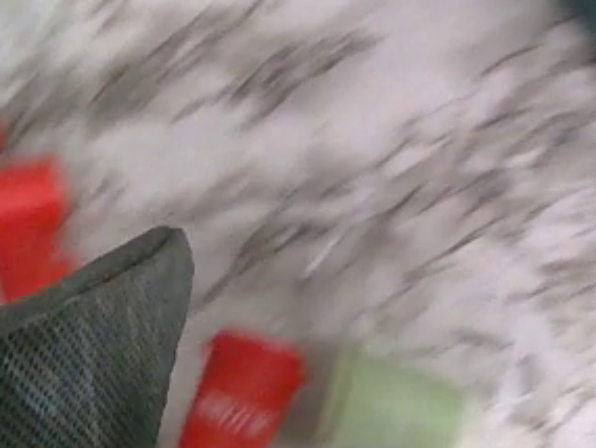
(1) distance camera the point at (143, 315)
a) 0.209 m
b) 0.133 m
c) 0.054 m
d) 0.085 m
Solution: b)
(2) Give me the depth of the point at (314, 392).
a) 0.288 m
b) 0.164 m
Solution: a)
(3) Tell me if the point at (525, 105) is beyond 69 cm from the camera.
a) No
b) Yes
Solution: a)
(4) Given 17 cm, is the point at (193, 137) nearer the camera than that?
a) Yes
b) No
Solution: b)
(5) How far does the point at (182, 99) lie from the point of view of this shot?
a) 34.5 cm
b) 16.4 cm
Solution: a)
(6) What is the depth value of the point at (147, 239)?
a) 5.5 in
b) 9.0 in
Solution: a)
